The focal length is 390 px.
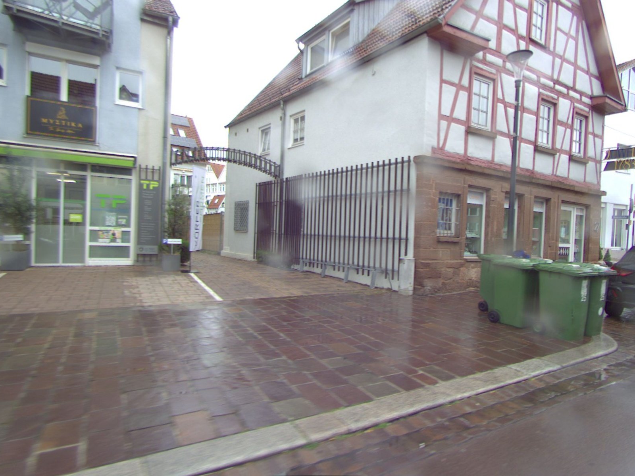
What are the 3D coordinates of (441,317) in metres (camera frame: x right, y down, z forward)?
(2.94, 1.82, 9.28)

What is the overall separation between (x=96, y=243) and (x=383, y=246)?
8314mm

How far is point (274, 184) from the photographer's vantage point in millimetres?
14136

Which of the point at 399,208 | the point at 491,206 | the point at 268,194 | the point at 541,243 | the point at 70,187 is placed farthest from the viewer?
the point at 70,187

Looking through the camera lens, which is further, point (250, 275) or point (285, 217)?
point (285, 217)

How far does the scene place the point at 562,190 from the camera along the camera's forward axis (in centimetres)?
1230

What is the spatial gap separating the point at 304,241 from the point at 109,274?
5465 mm

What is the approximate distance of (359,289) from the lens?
10345 millimetres

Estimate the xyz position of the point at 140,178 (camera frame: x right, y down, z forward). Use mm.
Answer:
(-5255, -1707, 11655)

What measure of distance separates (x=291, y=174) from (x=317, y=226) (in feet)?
7.27

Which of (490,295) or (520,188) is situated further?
(520,188)

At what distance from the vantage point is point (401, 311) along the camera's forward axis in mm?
9085

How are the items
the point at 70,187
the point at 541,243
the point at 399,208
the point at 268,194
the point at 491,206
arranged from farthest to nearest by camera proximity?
the point at 70,187 > the point at 268,194 > the point at 541,243 > the point at 491,206 > the point at 399,208

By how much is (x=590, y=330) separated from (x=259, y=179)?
1160 cm

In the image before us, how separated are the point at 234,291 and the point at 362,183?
4398 millimetres

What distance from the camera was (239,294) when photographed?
8.07 metres

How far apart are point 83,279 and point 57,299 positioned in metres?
1.87

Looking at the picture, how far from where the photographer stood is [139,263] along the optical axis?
1166 cm

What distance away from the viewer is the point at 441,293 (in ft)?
30.0

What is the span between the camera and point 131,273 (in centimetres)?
992

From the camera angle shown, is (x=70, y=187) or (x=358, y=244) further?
(x=70, y=187)

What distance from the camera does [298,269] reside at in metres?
12.0

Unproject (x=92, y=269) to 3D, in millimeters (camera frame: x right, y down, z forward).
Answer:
(-6371, 851, 11068)
